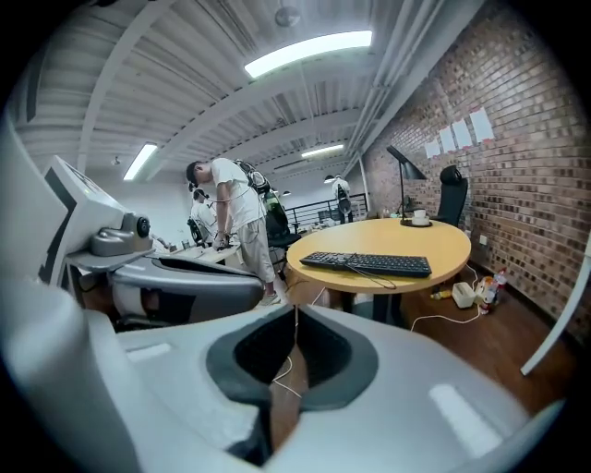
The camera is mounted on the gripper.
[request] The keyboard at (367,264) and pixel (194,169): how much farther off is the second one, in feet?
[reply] 2.2
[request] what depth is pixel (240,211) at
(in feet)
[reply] 3.9
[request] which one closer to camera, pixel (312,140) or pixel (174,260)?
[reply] pixel (174,260)
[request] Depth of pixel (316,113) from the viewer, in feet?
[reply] 8.4
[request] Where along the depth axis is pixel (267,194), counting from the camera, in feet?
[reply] 4.6
